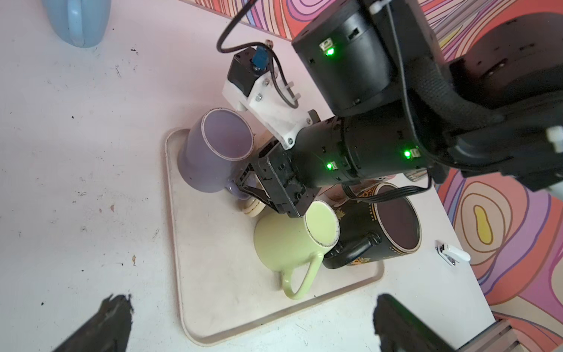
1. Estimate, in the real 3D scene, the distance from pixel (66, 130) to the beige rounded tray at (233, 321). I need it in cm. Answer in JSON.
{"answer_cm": 30.2}
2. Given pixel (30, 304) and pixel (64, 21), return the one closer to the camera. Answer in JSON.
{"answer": "pixel (30, 304)"}
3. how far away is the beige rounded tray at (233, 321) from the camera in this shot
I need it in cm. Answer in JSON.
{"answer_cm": 31.2}
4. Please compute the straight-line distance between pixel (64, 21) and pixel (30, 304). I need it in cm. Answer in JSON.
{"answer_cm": 30.6}
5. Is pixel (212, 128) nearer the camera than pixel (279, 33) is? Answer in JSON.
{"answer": true}
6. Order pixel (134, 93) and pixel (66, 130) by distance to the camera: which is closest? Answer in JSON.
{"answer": "pixel (66, 130)"}
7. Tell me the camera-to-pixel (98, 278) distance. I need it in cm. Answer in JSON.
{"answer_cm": 24.9}
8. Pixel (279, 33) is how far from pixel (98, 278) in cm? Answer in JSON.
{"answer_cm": 64.7}
